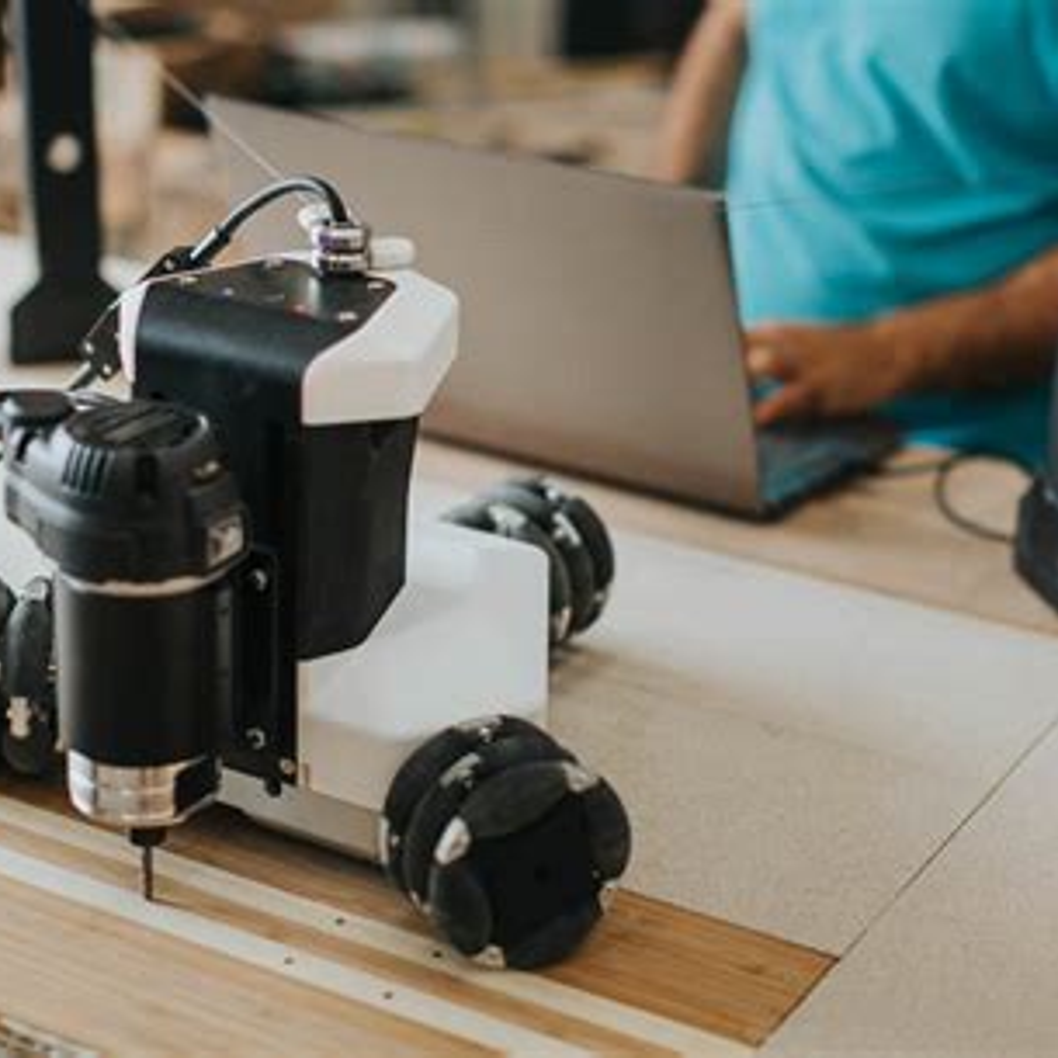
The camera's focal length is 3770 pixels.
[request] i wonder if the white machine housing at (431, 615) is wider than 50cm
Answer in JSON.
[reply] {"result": false}
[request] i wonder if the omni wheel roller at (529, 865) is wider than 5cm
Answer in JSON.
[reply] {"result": true}
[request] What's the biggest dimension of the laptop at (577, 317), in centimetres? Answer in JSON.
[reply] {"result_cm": 37.2}
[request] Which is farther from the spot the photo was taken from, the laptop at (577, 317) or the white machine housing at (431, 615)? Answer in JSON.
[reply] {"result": "laptop"}
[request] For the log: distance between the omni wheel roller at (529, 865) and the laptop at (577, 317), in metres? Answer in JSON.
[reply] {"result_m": 0.469}
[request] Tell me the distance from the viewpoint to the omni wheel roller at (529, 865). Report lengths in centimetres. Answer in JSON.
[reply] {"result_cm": 152.4}
